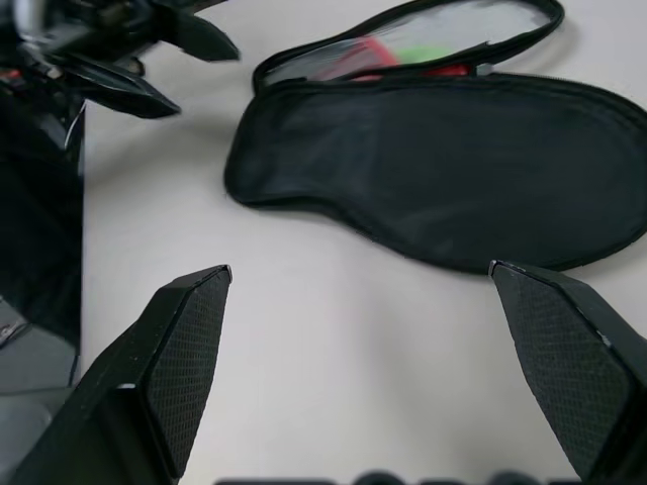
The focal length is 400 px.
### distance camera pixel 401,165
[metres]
0.252 m

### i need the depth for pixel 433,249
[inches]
8.3 in

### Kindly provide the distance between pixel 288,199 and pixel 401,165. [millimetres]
75 mm

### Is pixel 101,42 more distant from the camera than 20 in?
no

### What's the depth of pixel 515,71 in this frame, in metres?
0.296 m

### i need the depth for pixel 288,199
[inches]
10.0 in

